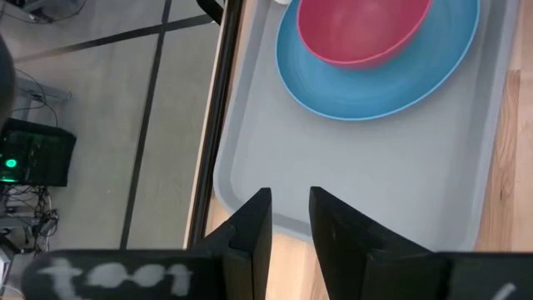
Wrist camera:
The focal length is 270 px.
1. After a 7 inches push forward along its pointing axis, is the end effector still shy of the plate @ <316, 95>? True or false?
true
2. I'm aiming for the plate @ <316, 95>: left or right from here?
right
